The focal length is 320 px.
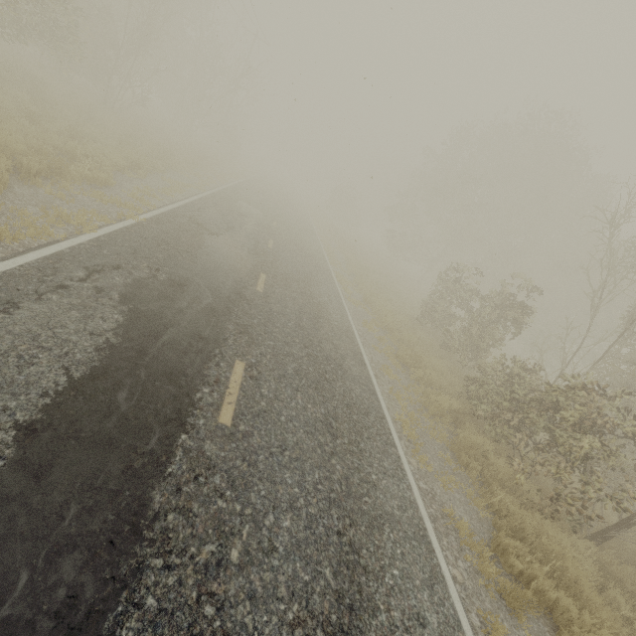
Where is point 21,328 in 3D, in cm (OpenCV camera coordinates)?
(-357, 13, 382)

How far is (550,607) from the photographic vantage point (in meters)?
5.24

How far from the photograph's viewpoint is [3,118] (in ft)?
28.8

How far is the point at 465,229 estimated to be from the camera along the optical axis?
1156 inches

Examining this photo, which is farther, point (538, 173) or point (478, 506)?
point (538, 173)

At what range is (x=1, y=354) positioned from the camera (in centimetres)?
343

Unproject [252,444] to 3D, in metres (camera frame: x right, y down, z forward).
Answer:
(-0.87, 1.69, 4.25)

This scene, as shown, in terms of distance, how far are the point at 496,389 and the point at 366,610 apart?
9196 millimetres

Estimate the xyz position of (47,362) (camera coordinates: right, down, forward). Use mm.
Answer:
(-3090, 505, 3629)

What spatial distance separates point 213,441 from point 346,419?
284 cm

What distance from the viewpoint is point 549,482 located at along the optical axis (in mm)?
8867

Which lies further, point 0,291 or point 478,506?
point 478,506

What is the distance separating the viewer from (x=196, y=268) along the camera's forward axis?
7.74 m

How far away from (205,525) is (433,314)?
1588 cm

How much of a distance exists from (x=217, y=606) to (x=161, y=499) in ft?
3.38

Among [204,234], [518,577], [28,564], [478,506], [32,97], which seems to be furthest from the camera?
[32,97]

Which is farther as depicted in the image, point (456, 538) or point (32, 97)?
point (32, 97)

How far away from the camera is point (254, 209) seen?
18656 mm

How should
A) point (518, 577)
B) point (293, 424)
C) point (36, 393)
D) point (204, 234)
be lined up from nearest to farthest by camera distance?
point (36, 393) < point (293, 424) < point (518, 577) < point (204, 234)

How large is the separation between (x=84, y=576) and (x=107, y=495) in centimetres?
62

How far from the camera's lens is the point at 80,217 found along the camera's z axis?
683 centimetres

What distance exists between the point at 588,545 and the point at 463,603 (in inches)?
216

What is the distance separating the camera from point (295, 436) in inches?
191
